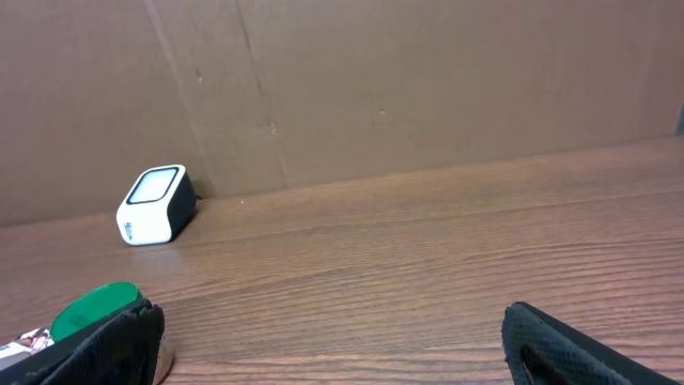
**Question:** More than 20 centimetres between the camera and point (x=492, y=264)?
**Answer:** Yes.

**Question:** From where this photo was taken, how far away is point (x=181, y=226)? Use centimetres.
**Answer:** 57.7

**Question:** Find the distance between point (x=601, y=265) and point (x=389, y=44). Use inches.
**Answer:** 15.9

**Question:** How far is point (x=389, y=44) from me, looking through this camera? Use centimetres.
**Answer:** 53.8

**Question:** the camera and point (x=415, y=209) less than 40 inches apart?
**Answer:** Yes.

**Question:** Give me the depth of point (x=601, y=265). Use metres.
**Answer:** 0.340

